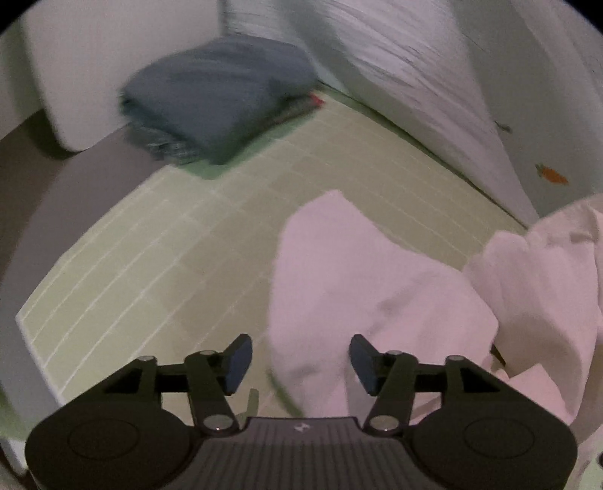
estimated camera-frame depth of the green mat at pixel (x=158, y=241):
28.8 cm
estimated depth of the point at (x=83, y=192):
31.2 cm
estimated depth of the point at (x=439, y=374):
8.5 cm
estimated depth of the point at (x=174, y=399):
21.2 cm
